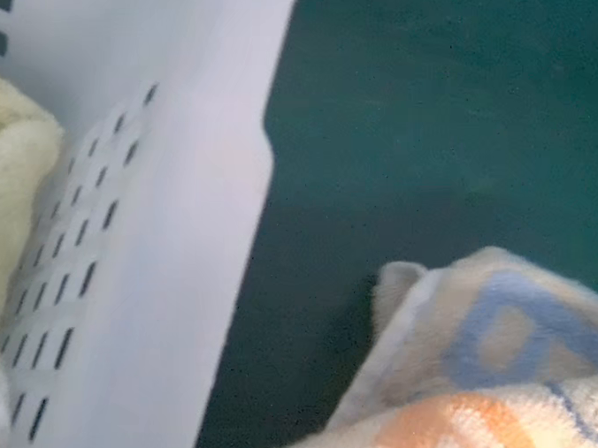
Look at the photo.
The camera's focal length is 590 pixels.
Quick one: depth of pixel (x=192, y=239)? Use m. Somewhere near 0.078 m.
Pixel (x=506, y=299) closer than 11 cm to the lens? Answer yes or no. No.
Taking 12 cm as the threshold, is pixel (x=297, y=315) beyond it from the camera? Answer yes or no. Yes.
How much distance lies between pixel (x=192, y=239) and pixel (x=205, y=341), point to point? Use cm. That's roughly 1.3 cm.
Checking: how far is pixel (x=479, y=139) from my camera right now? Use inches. That's 9.9 in.
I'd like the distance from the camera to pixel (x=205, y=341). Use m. About 0.075 m from the camera.
